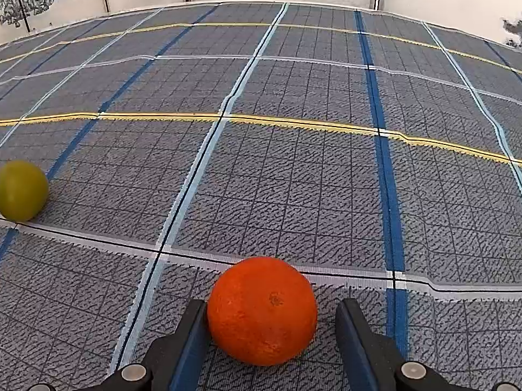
open gripper how much for the large orange seen at (x=261, y=310)? (in inches)

~1.4in

